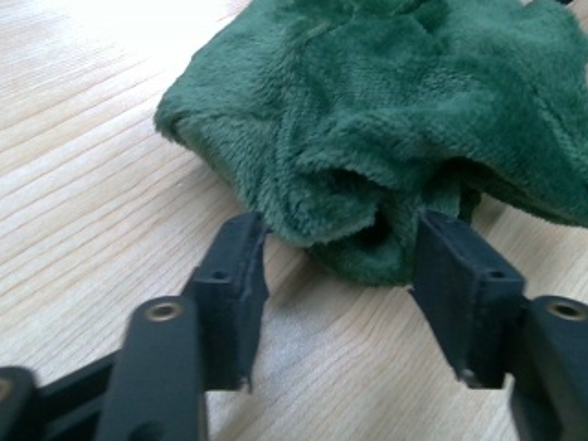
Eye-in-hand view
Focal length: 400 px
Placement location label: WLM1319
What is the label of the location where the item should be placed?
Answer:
The placement location label is WLM1319.
From point x=489, y=372, how far is the green cloth @ x=397, y=118? Write numbers in words.
Answer:
Two inches.
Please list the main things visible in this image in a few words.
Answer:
Green cloth, black gripper fingers, wood-grain surface
What is the depth value of point x=43, y=274? Write numbers in words.
Answer:
Five inches.
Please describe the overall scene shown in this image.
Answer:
A crumpled, plush green cloth lies on a light wood-grain surface. Two black gripper fingers extend from the bottom of the view, positioned on either side of the near part of the cloth.
Please verify whether the lens is less than 2 inches from the green cloth @ x=397, y=118.
Answer:
No.
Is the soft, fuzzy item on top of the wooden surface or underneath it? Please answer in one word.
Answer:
On
Estimate the camera's range to point x=357, y=127. Write numbers in words.
Answer:
Four inches.
